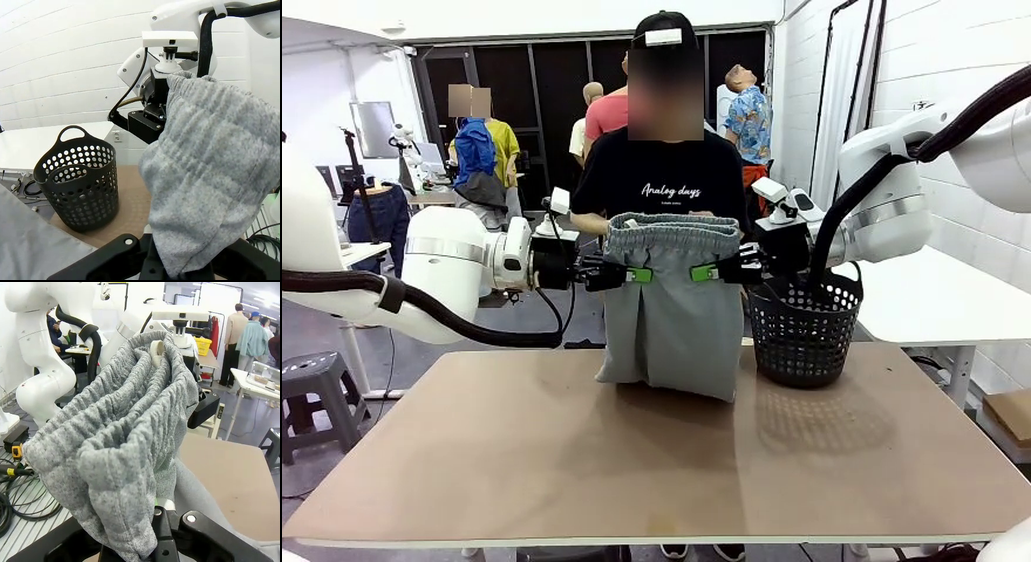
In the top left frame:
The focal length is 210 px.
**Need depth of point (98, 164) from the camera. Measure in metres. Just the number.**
0.699

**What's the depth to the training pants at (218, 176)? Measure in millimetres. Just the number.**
73

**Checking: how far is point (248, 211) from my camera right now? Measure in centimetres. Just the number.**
6.9

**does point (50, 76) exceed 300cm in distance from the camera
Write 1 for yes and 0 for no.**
0

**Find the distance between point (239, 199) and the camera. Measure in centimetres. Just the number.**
7.0

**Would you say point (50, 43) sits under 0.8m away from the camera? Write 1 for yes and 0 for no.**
0

